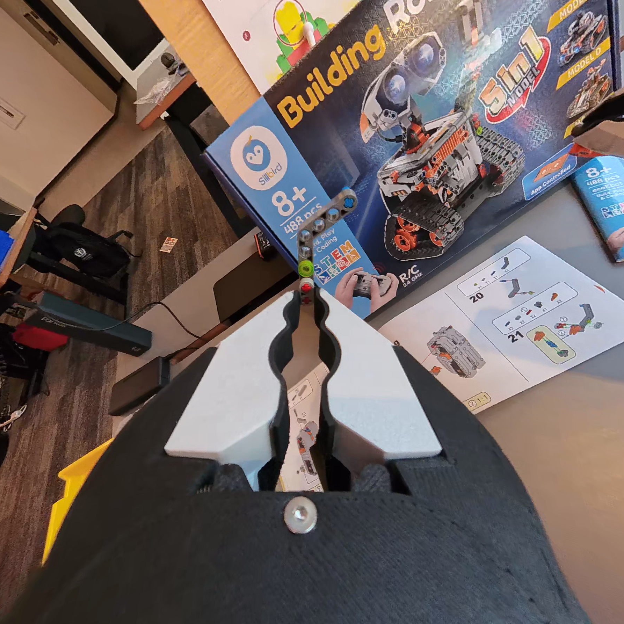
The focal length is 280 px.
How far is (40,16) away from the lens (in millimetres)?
4191

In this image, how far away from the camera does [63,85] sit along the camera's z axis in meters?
4.640

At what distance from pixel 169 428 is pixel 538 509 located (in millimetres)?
279

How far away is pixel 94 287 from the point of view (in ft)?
6.745

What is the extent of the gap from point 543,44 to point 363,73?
0.472ft

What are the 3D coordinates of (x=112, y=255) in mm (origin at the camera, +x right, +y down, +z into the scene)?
(-1587, -439, 2228)

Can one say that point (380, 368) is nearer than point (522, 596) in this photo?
No

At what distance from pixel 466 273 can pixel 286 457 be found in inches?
11.40

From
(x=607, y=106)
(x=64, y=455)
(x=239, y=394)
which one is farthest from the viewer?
(x=64, y=455)

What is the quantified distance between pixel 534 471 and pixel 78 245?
8.947ft

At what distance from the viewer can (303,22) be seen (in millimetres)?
256

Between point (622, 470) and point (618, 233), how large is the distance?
201mm

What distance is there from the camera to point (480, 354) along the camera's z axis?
26.8cm

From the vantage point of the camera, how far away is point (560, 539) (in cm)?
20.0

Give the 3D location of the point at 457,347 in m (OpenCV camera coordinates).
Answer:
(0.144, 0.036, 0.280)

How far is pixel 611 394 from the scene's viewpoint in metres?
0.219

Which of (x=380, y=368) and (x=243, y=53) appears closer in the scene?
(x=380, y=368)

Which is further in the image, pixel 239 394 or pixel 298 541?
pixel 239 394

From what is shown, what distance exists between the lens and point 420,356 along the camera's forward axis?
0.292 metres

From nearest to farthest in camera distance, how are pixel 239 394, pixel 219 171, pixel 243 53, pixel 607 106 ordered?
pixel 239 394 < pixel 607 106 < pixel 219 171 < pixel 243 53

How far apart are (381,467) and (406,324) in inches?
10.70

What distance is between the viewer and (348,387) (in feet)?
0.262

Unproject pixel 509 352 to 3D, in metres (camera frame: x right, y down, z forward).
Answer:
(0.182, 0.038, 0.260)
